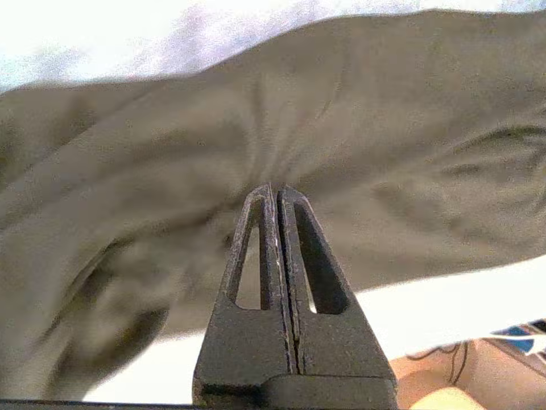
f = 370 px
Prompt: How do the spot at pixel (294, 159) and the spot at pixel (456, 367) compare, which is closer to the camera? Reply in plain English.
Response: That would be the spot at pixel (294, 159).

Prompt: What's the distance to the spot at pixel (522, 221) from the camera position? Reply in plain English.
Response: That's 31.3 cm.

Prompt: Q: distance between the spot at pixel (522, 221) and the spot at pixel (449, 337)? Reply in plain English.
Response: Roughly 13.1 cm.

Prompt: I'd like to know the distance between the spot at pixel (526, 211) and the spot at pixel (456, 367). Reply in plain English.
Response: I'd say 103.6 cm.

Prompt: Which is further into the scene, the spot at pixel (116, 201) or the spot at pixel (526, 211)? Reply in plain English.
Response: the spot at pixel (526, 211)

